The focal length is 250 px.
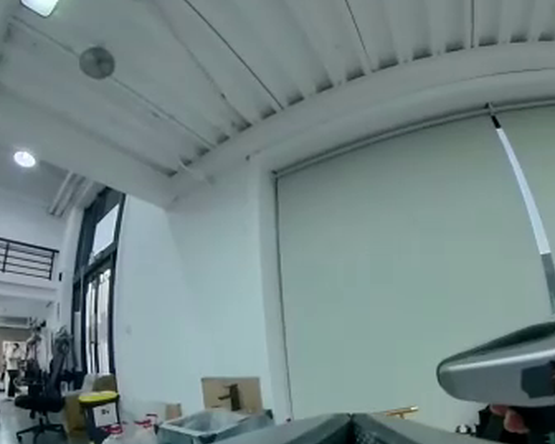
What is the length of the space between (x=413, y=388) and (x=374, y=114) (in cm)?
179.5

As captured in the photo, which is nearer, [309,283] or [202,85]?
[309,283]

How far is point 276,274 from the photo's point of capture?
5.919 feet

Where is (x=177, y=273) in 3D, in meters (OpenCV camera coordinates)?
(-0.931, 0.436, 2.285)

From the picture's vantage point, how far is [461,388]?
0.104m

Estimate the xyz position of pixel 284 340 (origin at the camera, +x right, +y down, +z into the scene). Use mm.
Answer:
(24, 809, 1587)

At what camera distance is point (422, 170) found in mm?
1514

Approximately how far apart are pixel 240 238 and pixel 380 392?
4.761 feet

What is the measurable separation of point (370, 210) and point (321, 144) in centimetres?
68.0

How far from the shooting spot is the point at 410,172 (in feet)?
5.101

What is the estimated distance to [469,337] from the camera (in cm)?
96.1

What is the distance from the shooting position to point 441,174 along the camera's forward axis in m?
1.425

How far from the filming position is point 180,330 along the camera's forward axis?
201.6cm

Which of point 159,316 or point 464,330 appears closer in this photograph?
point 464,330

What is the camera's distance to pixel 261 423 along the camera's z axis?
113.5cm

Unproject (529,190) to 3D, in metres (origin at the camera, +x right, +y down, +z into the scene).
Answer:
(1.471, -0.298, 1.045)

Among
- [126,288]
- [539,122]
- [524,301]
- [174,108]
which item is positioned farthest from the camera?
[126,288]

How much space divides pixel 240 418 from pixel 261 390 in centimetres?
22.3

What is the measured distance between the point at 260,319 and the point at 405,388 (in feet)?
3.329

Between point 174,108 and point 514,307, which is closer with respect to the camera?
point 514,307

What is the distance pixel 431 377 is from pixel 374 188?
128.4cm

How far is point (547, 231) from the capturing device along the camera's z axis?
0.902 metres

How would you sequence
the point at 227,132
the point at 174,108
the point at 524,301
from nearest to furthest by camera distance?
the point at 524,301, the point at 174,108, the point at 227,132
